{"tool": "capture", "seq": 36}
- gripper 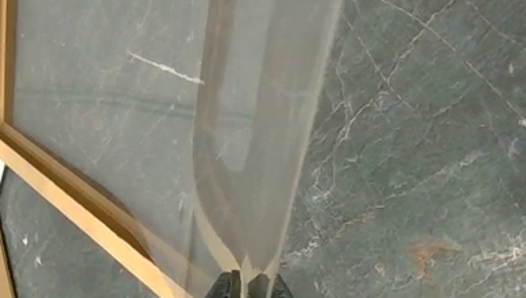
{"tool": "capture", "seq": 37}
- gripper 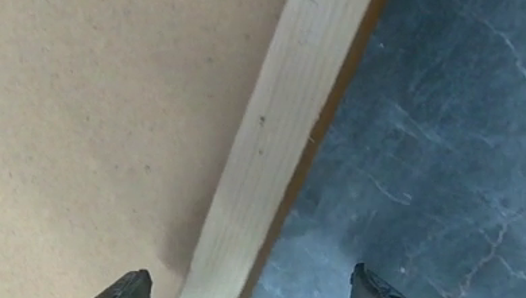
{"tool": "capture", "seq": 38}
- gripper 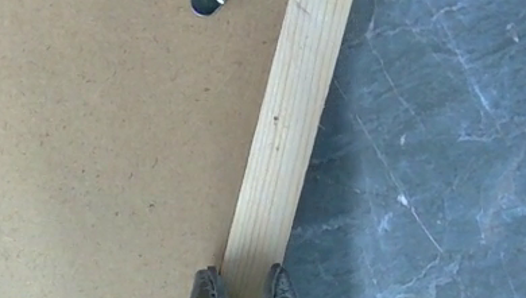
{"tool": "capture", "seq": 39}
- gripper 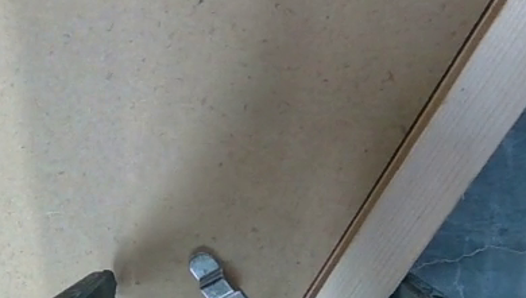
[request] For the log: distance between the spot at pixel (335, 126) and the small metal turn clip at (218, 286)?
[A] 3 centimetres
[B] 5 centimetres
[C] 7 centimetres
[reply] [B]
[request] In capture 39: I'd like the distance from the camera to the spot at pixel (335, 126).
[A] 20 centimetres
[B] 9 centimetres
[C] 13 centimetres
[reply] [C]
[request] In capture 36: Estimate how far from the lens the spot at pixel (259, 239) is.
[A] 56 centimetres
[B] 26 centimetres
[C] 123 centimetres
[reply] [B]
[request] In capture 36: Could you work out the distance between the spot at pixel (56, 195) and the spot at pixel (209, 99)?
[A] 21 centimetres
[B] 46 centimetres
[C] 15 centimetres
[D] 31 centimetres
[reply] [C]
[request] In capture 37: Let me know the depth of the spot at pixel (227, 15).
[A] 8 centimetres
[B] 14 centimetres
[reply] [B]
